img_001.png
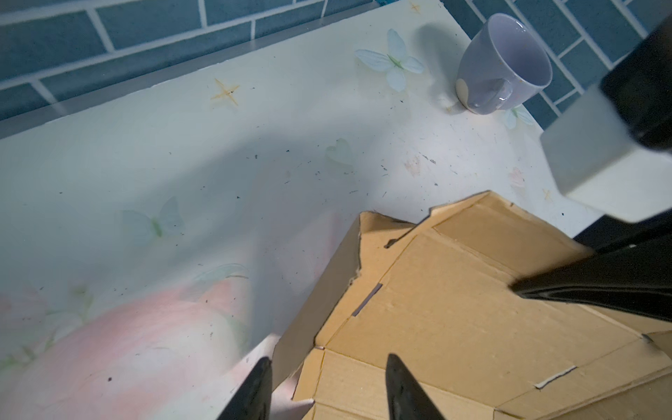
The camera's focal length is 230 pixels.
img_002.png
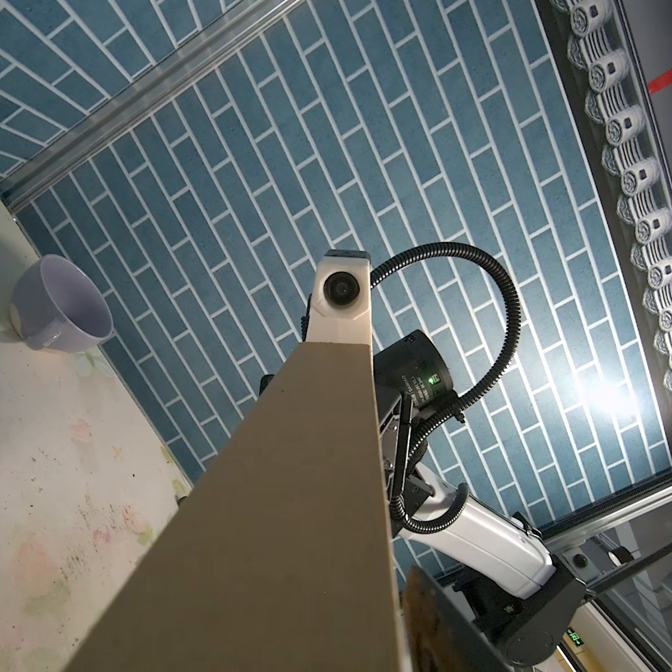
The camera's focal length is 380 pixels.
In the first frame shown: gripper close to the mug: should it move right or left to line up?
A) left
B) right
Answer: B) right
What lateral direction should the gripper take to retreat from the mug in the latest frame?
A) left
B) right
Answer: B) right
